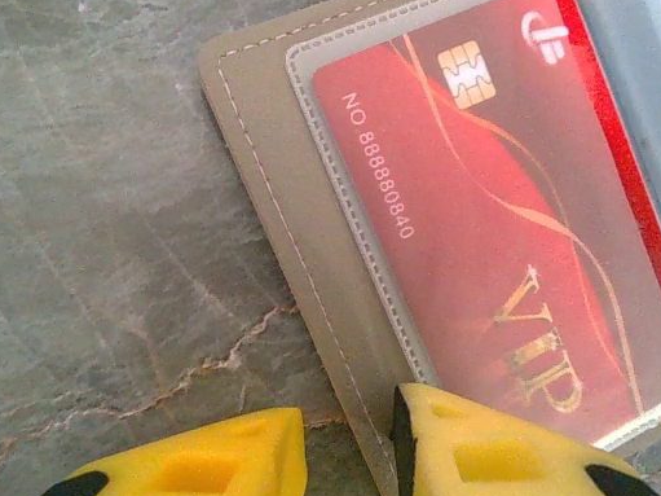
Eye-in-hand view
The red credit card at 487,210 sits 3.6 in from the camera.
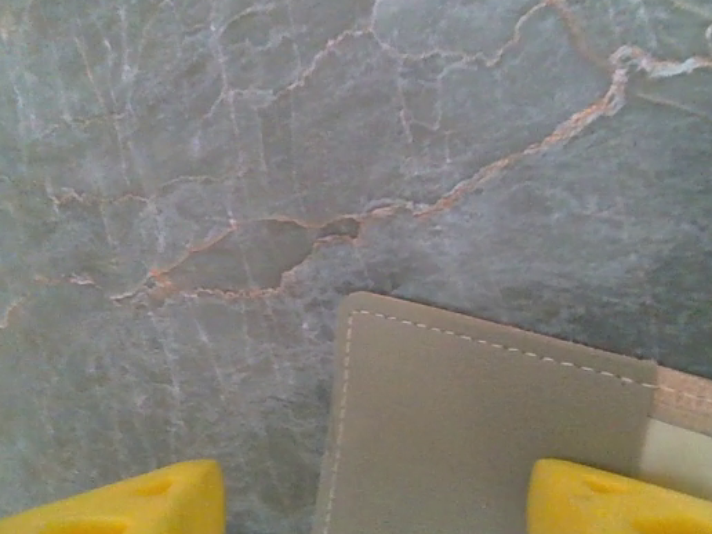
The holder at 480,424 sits 3.9 in from the camera.
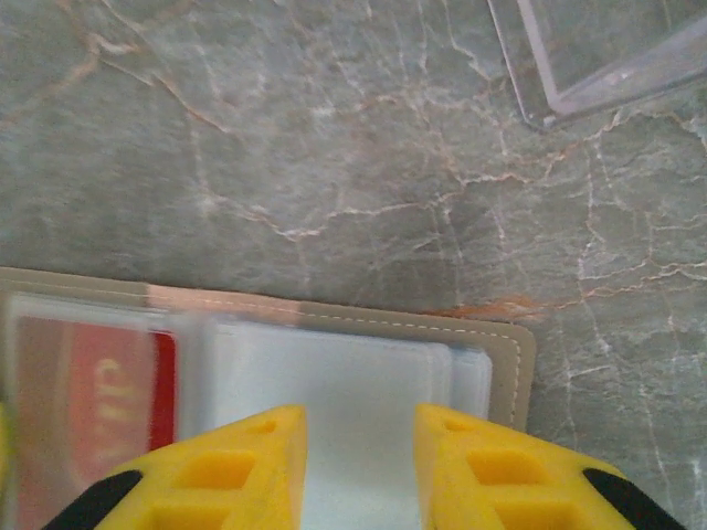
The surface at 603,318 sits 4.1 in from the camera.
